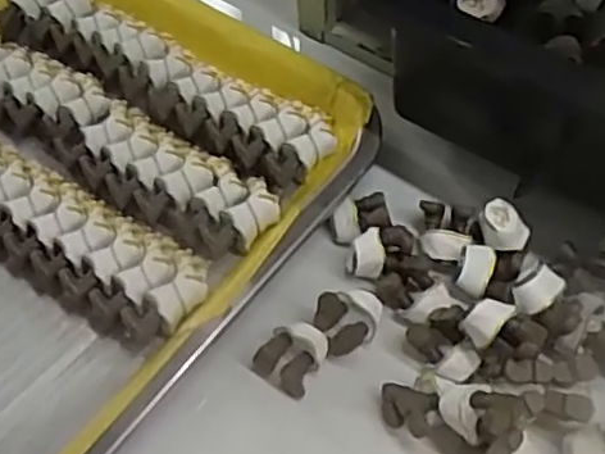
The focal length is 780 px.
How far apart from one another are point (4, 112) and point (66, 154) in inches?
1.83

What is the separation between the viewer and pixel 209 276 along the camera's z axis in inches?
14.08

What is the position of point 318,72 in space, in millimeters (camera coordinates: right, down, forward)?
(8, -80, 401)

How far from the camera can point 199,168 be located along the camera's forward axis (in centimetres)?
37.1

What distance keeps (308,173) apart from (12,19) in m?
0.201

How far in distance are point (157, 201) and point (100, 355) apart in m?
0.073

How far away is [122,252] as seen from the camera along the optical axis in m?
0.349

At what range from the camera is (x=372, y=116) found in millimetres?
383

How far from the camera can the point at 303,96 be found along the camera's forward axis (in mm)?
399

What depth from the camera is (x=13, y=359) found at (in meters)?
0.341

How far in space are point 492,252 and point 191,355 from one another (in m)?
0.135

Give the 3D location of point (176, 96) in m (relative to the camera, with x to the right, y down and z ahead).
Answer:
(-0.065, -0.067, 0.392)

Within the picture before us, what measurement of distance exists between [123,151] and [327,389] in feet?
0.487

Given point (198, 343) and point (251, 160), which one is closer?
point (198, 343)

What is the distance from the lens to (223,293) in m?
0.339

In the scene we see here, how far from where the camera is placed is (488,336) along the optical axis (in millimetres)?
309

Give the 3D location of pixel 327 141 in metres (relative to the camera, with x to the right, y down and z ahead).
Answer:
(0.011, -0.042, 0.376)

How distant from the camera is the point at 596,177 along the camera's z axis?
0.357 meters

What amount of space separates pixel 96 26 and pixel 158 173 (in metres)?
0.111

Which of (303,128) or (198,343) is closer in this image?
(198,343)
